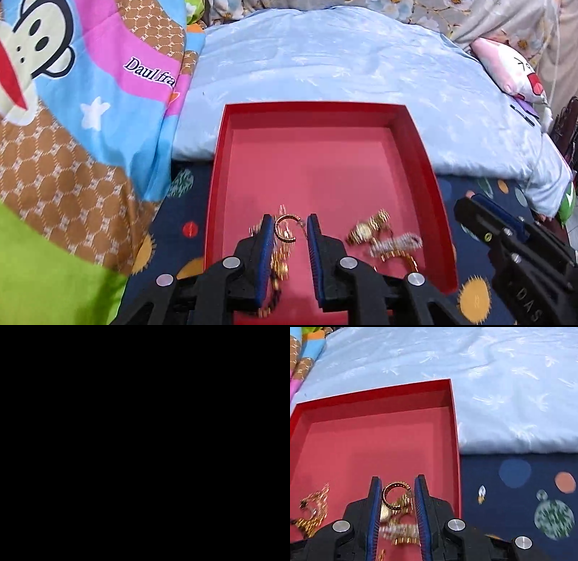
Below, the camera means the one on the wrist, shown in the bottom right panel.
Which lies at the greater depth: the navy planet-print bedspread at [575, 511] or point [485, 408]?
point [485, 408]
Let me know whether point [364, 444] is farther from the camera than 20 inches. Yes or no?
no
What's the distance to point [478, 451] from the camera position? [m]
0.280 metres
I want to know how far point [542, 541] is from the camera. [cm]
19.8 centimetres
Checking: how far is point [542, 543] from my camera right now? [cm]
19.6 centimetres
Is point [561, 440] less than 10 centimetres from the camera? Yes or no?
no
